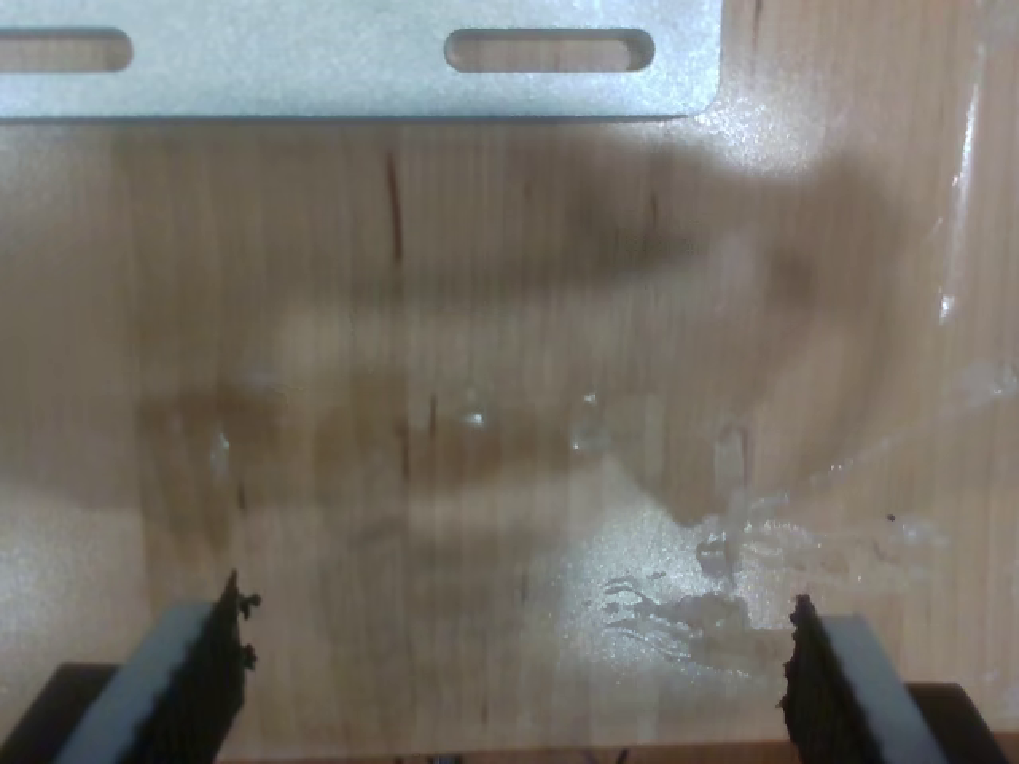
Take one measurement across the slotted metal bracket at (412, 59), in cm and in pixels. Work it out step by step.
Real span ~ 8.7 cm
Endpoints: (132, 59), (718, 59)
Span in the image = 718 - 132 = 586 px
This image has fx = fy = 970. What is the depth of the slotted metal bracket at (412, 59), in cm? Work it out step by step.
Depth = focal length * real span / span in the image = 970 * 8.7 / 586 = 14.4 cm
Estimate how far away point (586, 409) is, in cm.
16.4
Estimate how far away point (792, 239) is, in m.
0.161
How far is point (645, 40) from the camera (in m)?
0.149
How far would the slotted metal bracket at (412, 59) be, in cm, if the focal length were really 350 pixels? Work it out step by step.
Depth = focal length * real span / span in the image = 350 * 8.7 / 586 = 5.2 cm
